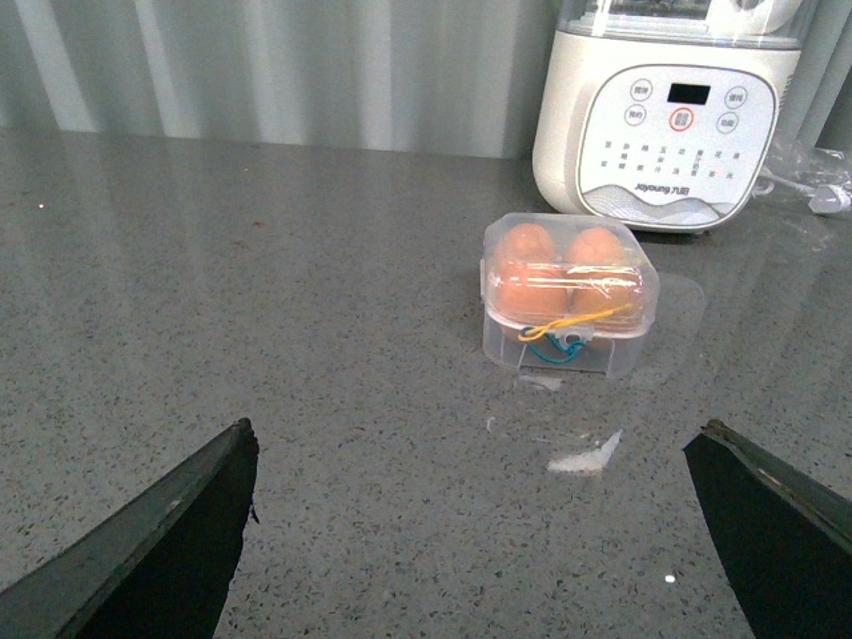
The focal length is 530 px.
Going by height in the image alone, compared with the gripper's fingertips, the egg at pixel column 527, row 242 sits higher.
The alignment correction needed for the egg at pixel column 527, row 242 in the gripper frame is 0.056 m right and 0.052 m down.
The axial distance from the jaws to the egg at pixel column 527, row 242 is 0.238 m.
